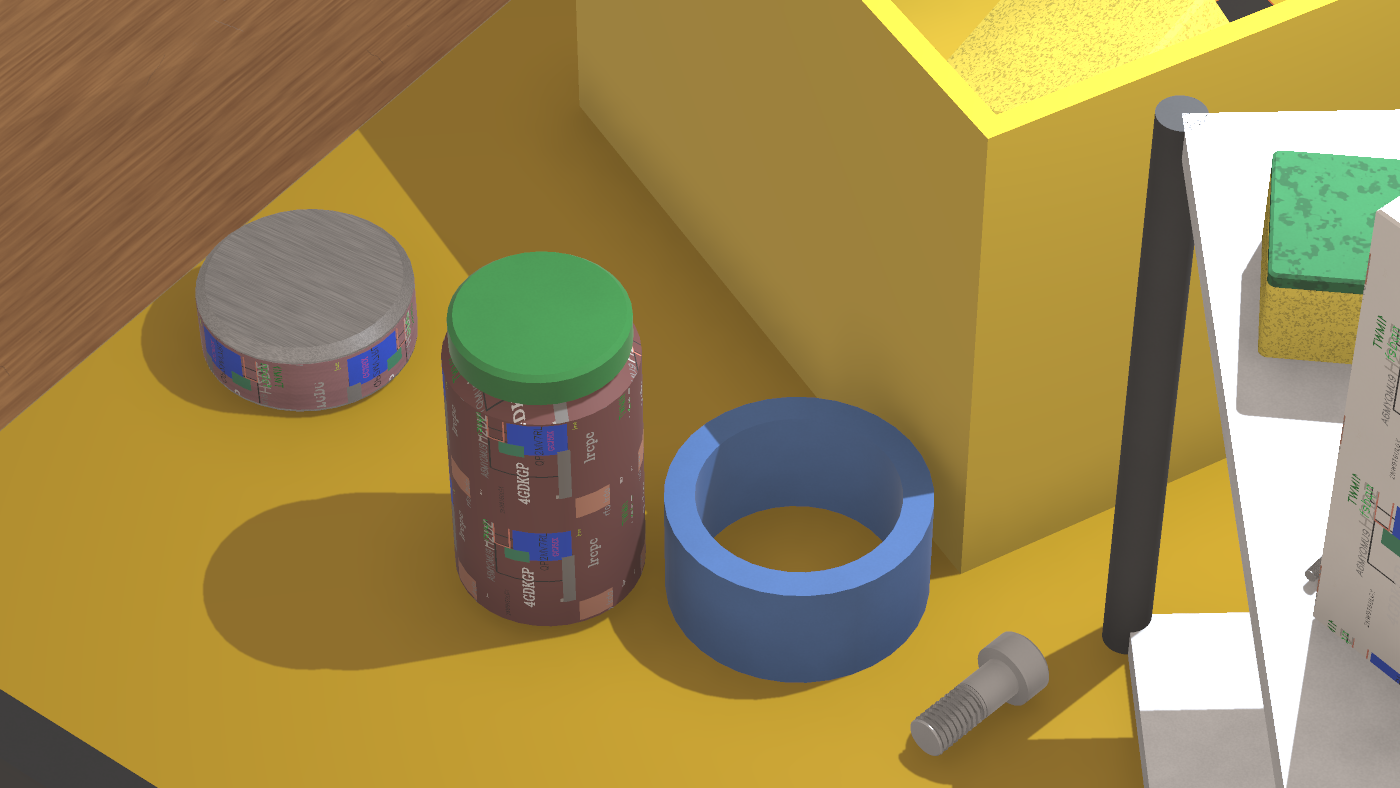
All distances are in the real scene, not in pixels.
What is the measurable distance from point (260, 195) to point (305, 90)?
0.112 metres

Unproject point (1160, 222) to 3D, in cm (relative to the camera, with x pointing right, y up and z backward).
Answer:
(15.1, 5.6, -135.5)

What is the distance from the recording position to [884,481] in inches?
60.11

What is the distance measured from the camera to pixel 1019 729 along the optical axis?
1.487m

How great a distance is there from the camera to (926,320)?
58.31 inches

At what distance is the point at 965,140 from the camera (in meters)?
1.396

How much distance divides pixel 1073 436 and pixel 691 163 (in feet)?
0.687

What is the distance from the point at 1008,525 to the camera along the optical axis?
1534 mm

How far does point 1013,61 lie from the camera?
1.571 m

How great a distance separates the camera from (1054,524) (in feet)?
5.082

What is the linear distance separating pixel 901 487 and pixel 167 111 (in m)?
1.523

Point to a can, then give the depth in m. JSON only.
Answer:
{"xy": [307, 310], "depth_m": 1.587}

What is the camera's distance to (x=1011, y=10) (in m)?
1.601

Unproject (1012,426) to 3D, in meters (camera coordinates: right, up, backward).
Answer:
(0.113, -0.012, -1.494)

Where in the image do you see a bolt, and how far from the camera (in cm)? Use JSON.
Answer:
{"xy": [983, 692], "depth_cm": 147.4}

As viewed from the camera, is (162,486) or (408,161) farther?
(408,161)

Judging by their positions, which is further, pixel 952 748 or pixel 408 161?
pixel 408 161

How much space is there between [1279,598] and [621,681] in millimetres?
375
